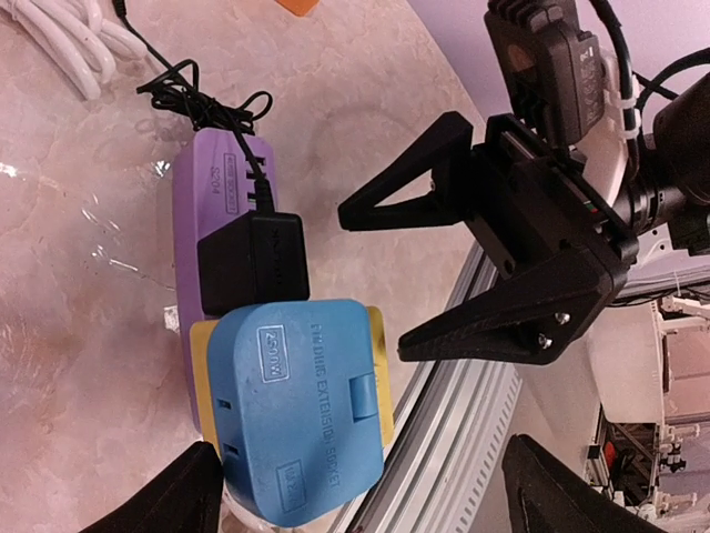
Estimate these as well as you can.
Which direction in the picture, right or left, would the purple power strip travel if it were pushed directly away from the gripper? Left
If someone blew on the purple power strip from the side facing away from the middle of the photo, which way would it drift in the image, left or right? Right
